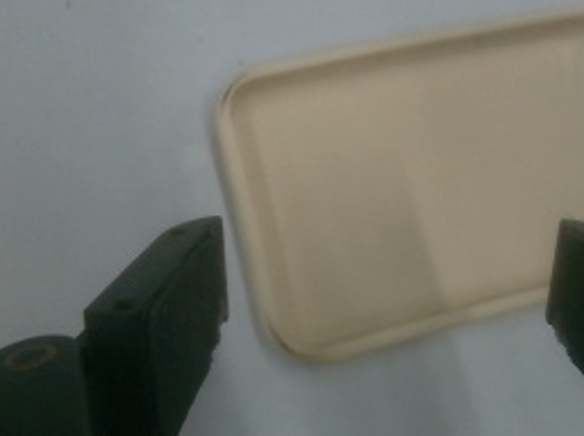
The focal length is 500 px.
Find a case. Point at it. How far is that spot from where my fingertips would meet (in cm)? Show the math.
Where the fingertips would meet: pixel (383, 242), depth: about 11.2 cm
Case: pixel (498, 189), depth: about 15.1 cm
Ahead = object depth - fingertip depth = 15.1 - 11.2 = 3.9 cm
Right of the fingertips: about 3.8 cm
Down from the fingertips: about -1.4 cm
Distance = sqrt(ahead^2 + right^2 + down^2) = sqrt(3.9^2 + 3.8^2 + (-1.4)^2) = 5.6 cm
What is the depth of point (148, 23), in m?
0.139
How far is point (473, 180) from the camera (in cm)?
15.0
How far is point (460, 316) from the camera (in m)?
0.145
